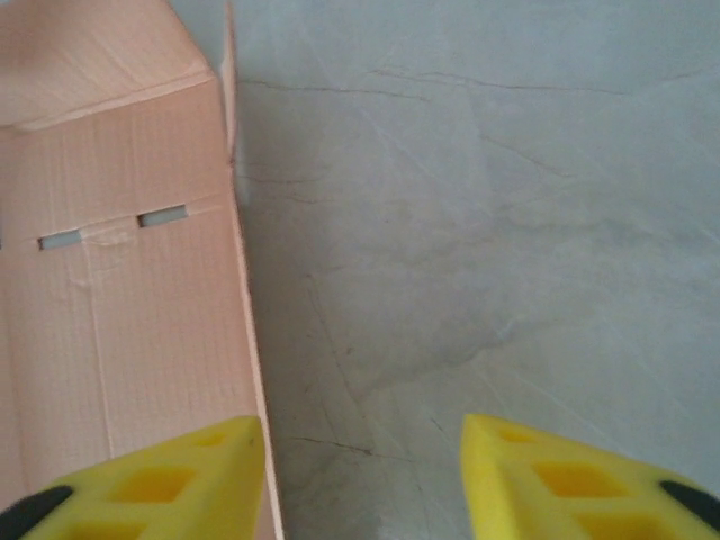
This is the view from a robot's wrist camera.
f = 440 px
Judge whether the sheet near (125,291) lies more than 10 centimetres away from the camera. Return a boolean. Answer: True
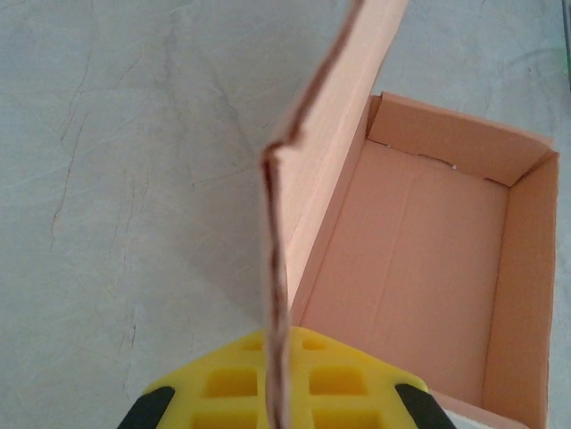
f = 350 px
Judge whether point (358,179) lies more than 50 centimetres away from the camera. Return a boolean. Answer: False
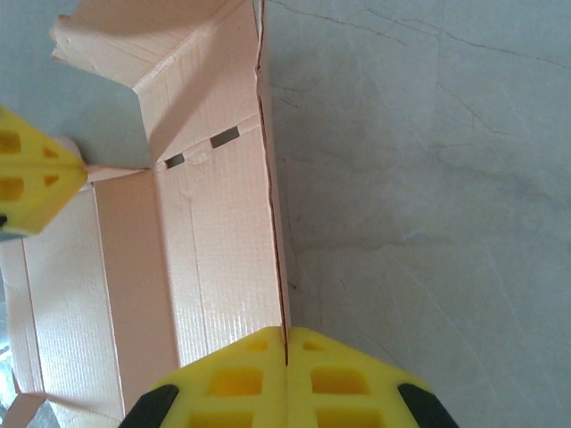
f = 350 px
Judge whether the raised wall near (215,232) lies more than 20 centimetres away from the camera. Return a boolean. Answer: False
